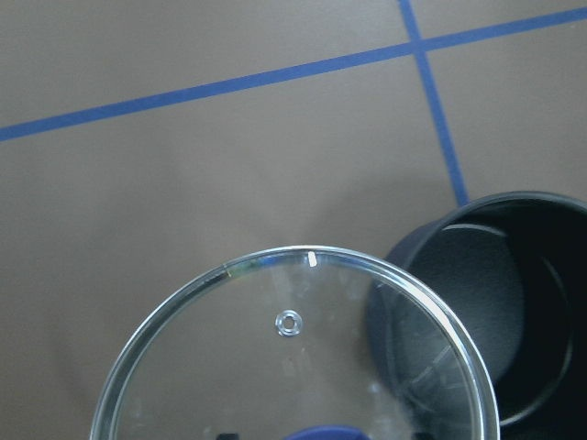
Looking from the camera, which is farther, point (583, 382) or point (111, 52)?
point (111, 52)

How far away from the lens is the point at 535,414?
29.2 cm

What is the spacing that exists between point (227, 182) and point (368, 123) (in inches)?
4.44

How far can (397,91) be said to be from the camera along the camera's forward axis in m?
0.318

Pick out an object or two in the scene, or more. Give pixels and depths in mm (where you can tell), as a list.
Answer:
- pot [513,321]: 302 mm
- lid [228,349]

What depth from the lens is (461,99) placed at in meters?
0.318

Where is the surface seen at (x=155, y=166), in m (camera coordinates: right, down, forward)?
(-0.100, -0.040, 0.309)

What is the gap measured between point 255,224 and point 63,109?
6.50 inches

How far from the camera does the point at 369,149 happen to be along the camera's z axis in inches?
12.31

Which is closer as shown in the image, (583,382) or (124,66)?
(583,382)

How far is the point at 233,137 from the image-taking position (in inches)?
12.28

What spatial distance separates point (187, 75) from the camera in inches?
12.47

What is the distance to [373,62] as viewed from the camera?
320mm

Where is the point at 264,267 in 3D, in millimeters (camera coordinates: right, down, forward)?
(-14, 22, 204)

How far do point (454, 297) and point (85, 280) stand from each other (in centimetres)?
26.0

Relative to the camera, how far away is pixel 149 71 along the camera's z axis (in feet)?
1.039

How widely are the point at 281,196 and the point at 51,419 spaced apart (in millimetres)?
219
